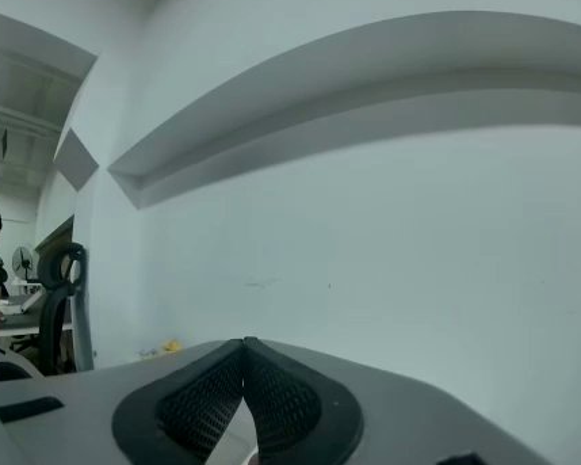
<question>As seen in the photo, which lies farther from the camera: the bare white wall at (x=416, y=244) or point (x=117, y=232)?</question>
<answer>Point (x=117, y=232) is further.</answer>
